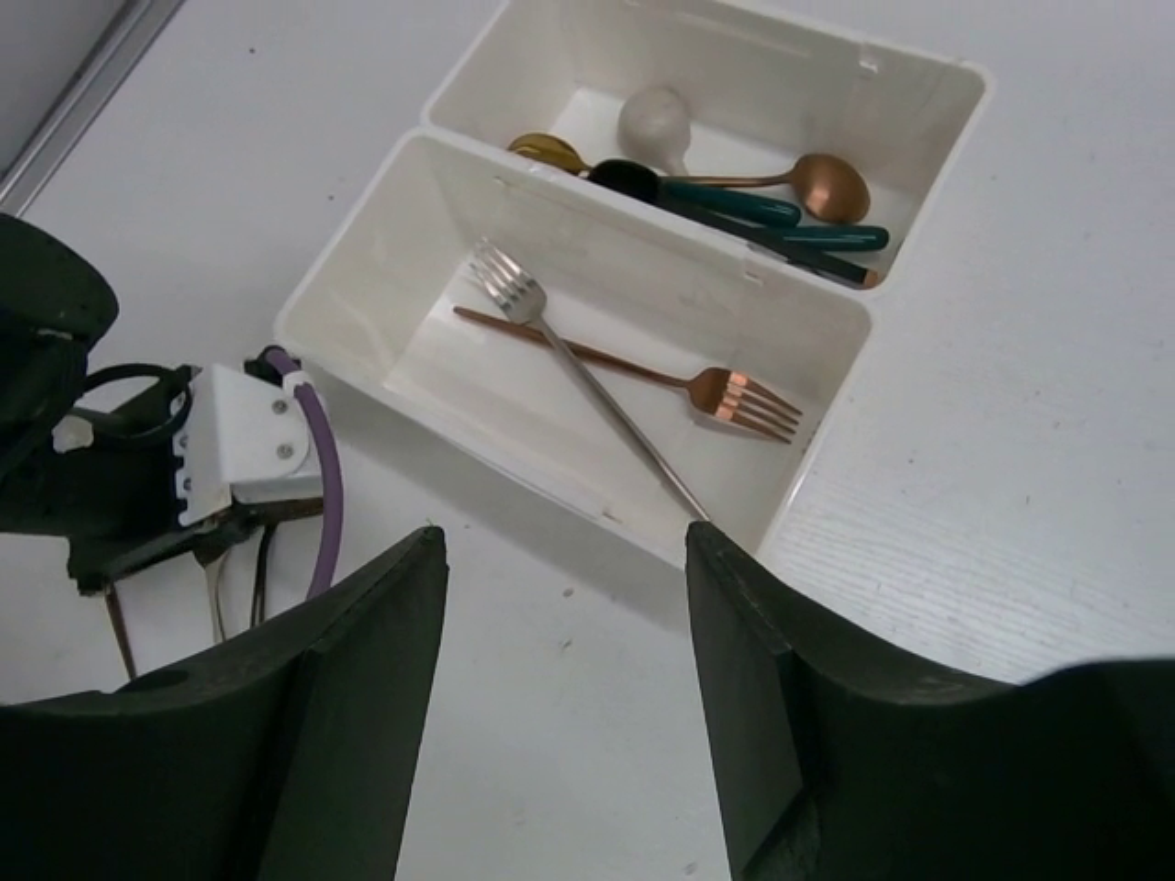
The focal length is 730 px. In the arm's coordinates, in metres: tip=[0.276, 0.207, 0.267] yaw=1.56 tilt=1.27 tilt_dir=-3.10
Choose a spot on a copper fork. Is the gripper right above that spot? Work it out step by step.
Copper fork: at (742, 397)
Spot straight below the gripper: (665, 662)
Error right in the picture: about 0.049 m
Error up in the picture: about 0.134 m
Picture right, in the arm's axes = (cos(yaw), sin(yaw)) = (cos(1.56), sin(1.56)) = (0.011, 1.000)
Picture up, in the arm's axes = (-sin(yaw), cos(yaw)) = (-1.000, 0.011)
Move = error right * picture right + error up * picture up = 0.049 * (0.011, 1.000) + 0.134 * (-1.000, 0.011) = (-0.133, 0.050) m
Target = tip + move = (0.276, 0.207) + (-0.133, 0.050) = (0.143, 0.257) m
Distance to move = sqrt((-0.133)^2 + 0.050^2) = 0.142 m
Lined up (within 0.02 m)? 0.142 >= 0.02, so no
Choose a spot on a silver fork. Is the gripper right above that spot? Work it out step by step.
Silver fork: at (551, 340)
Spot straight below the gripper: (665, 662)
Error right in the picture: about -0.057 m
Error up in the picture: about 0.178 m
Picture right, in the arm's axes = (cos(yaw), sin(yaw)) = (cos(1.56), sin(1.56)) = (0.011, 1.000)
Picture up, in the arm's axes = (-sin(yaw), cos(yaw)) = (-1.000, 0.011)
Move = error right * picture right + error up * picture up = -0.057 * (0.011, 1.000) + 0.178 * (-1.000, 0.011) = (-0.179, -0.055) m
Target = tip + move = (0.276, 0.207) + (-0.179, -0.055) = (0.097, 0.152) m
Distance to move = sqrt((-0.179)^2 + (-0.055)^2) = 0.187 m
Lined up (within 0.02 m)? 0.187 >= 0.02, so no
